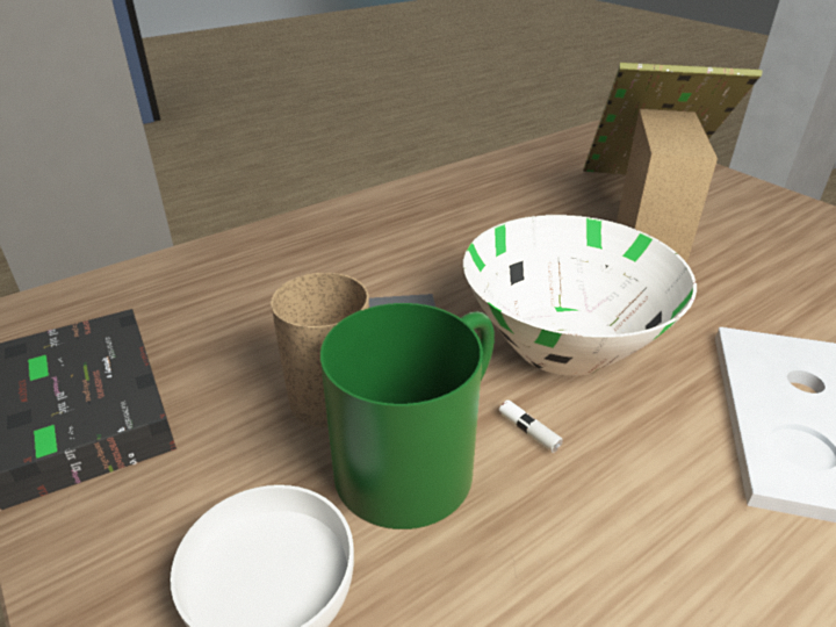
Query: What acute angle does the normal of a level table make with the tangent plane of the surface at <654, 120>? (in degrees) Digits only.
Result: 90
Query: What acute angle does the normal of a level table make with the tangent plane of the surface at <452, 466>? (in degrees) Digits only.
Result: 0
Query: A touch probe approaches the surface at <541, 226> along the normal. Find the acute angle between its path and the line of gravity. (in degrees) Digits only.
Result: 68
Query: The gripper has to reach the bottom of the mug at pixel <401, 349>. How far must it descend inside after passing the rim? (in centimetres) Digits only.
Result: 8.6
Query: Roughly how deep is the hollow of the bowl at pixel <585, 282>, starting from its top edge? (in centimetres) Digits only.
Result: 6.0
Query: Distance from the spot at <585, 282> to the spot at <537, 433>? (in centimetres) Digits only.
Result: 15.7
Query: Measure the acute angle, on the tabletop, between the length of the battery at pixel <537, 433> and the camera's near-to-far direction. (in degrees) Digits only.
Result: 41
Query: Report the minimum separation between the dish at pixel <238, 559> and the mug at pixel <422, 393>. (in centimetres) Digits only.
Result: 1.4
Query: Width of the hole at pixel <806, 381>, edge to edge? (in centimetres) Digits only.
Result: 2.3
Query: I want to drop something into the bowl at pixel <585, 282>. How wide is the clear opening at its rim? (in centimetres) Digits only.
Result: 15.1
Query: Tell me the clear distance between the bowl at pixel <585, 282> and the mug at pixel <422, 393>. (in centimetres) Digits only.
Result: 1.1
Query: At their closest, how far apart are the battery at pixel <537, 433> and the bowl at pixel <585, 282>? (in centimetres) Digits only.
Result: 3.5
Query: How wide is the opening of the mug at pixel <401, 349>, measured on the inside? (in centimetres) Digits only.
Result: 7.9
